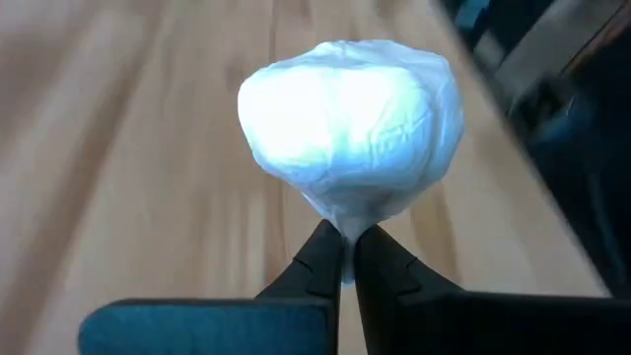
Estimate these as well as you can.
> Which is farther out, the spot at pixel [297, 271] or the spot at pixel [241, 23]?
spot at pixel [241, 23]
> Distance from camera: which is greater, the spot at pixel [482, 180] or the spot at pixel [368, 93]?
spot at pixel [482, 180]
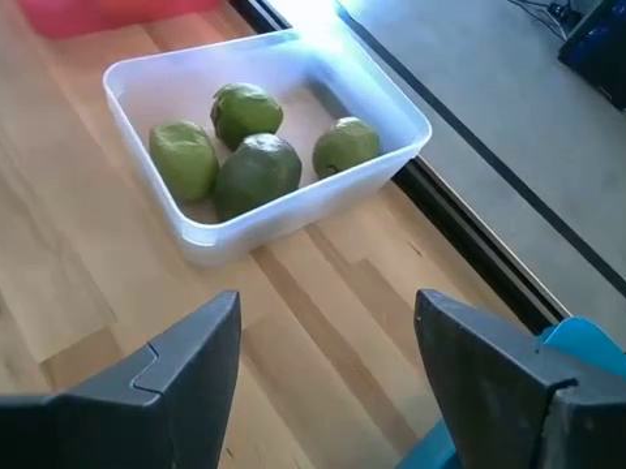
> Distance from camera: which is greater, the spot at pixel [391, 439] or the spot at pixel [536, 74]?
spot at pixel [536, 74]
